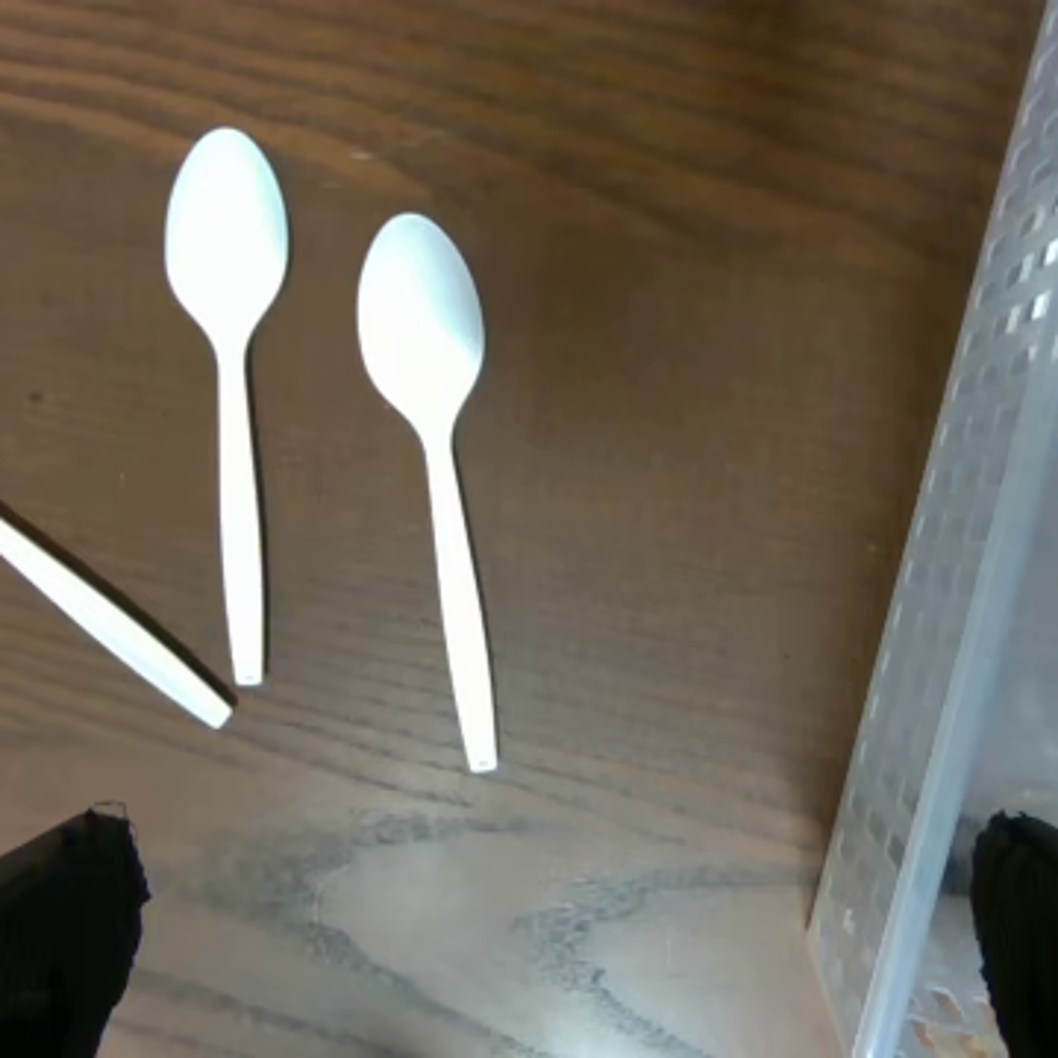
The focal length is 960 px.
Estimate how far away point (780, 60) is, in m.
0.285
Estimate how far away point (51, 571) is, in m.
0.290
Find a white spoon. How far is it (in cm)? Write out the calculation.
Position in the image: (227, 236)
Edge pixels: (226, 130), (226, 624)
Apparent size = 624 - 130 = 494 px
Physical size ≈ 15.0 cm
Depth = focal length × physical size / apparent size = 960 × 15.0 / 494 = 29.1 cm
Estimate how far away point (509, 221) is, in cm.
28.7
